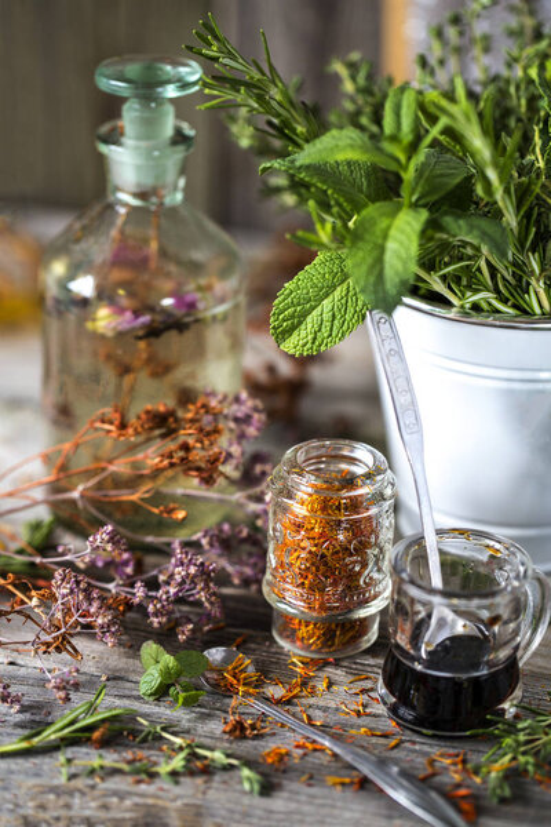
[INFO] the thyme sprig located at 171,760 distance from lens (mm): 501
[INFO] depth to the metal spoon located at 416,462 (mm): 518
[INFO] the glass stopper depth from viewpoint (mm): 589
[INFO] straight-line distance the glass stopper located at 148,76 to the thyme sprig located at 171,760 (mm): 254
[INFO] pixel 189,337 camera range (mm): 615
[INFO] pixel 127,252 distance from viewpoint (mm): 612
[INFO] the rosemary sprig located at 255,94 range from camera (mm): 540
[INFO] closest to lens, pixel 350,407 or pixel 104,346: pixel 104,346
